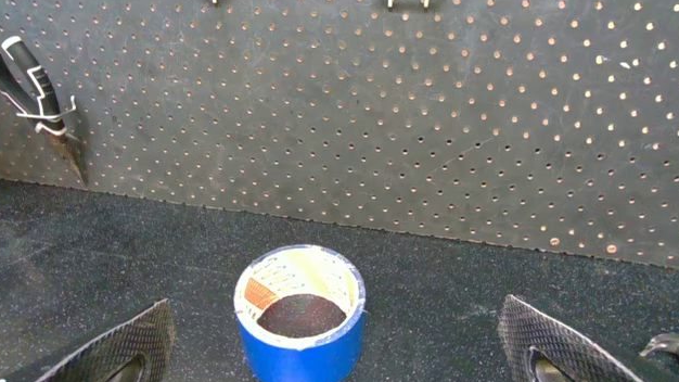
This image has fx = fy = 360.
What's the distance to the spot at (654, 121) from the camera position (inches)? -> 10.9 inches
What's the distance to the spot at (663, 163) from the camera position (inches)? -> 11.3 inches
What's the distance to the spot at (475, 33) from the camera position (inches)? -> 11.0 inches
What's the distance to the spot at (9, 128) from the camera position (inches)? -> 17.3 inches
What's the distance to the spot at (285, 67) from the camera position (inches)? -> 12.8 inches
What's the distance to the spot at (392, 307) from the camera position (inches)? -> 11.0 inches
